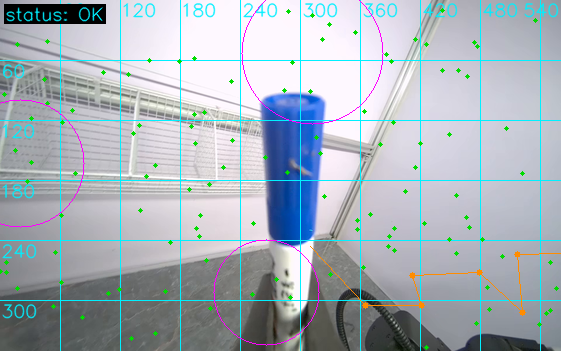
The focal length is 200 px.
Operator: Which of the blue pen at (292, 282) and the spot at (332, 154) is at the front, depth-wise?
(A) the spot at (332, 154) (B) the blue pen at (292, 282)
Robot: (B) the blue pen at (292, 282)
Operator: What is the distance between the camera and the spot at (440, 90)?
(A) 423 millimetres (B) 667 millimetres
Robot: (B) 667 millimetres
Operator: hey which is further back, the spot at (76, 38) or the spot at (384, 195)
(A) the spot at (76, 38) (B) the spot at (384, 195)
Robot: (B) the spot at (384, 195)
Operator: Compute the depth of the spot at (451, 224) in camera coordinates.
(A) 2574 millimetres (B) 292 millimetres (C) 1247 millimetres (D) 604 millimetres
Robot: (D) 604 millimetres
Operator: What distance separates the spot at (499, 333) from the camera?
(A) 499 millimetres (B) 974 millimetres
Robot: (A) 499 millimetres
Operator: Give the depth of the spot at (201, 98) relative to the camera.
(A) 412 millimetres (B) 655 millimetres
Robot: (A) 412 millimetres
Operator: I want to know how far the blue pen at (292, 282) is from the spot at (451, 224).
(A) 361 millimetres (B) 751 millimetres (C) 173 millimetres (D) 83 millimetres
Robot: (B) 751 millimetres
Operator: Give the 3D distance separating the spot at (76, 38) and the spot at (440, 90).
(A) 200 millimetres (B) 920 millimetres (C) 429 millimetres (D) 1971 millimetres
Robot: (B) 920 millimetres
